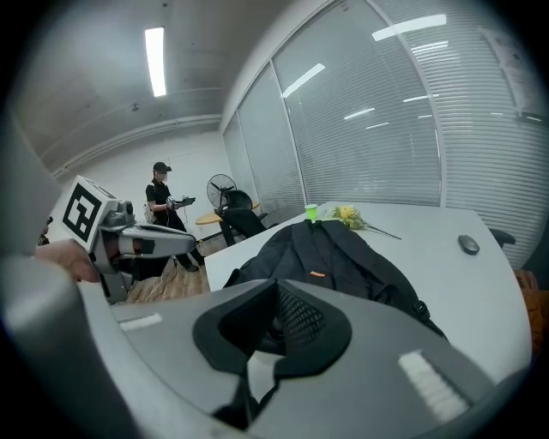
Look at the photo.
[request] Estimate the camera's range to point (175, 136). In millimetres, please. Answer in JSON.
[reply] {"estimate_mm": 2312}
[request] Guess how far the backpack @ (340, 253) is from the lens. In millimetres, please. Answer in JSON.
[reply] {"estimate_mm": 334}
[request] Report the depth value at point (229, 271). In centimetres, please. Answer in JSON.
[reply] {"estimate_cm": 42.6}
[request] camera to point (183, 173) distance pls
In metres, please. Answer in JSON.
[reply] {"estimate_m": 2.526}
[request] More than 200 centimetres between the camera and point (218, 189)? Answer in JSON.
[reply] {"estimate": true}
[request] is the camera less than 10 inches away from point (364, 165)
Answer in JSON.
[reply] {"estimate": false}
